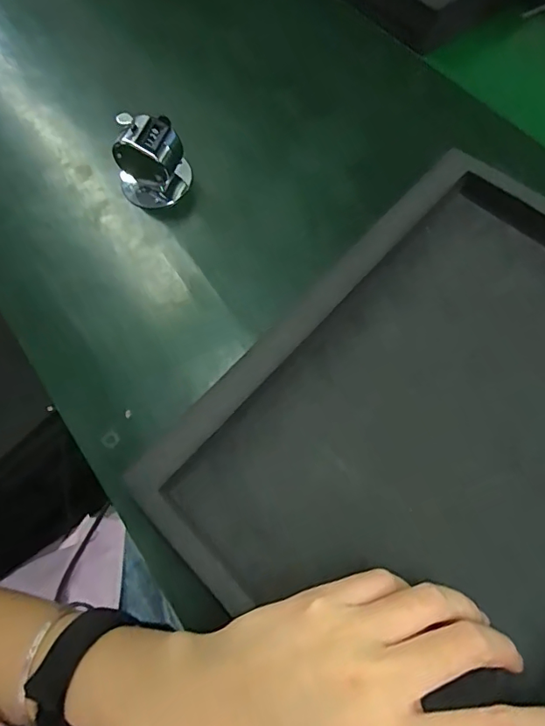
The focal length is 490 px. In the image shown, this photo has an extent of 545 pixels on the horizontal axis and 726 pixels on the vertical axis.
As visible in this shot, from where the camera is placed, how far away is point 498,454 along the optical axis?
0.29 metres

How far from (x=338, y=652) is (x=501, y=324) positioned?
0.20m

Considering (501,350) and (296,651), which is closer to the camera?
(296,651)

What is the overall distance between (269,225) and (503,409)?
193 mm

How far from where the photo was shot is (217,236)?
35.0cm

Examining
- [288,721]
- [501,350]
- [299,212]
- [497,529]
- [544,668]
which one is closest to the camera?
[288,721]

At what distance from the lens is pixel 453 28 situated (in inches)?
15.44

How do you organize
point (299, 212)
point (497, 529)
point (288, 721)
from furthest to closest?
1. point (299, 212)
2. point (497, 529)
3. point (288, 721)

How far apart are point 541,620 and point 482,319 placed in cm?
15.6

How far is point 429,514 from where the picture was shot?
0.28m

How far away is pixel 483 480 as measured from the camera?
28.4cm

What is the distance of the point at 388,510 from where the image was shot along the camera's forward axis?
0.28 metres

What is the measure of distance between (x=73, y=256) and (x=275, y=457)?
0.21 m

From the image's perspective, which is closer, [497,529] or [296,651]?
[296,651]

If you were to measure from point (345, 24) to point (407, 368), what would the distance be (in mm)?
306

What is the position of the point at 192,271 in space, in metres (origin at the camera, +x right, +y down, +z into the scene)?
(-0.057, -0.067, 0.339)

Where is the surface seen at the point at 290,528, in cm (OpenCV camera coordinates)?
(0.9, 8.6, 27.7)

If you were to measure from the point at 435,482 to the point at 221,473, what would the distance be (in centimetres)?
11.7

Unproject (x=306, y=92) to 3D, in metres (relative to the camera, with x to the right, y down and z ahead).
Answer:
(0.028, -0.225, 0.380)

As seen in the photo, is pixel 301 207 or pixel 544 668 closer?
pixel 544 668

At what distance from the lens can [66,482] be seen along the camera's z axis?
2.619ft

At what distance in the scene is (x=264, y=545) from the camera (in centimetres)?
27.6

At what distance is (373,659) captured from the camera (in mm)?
211
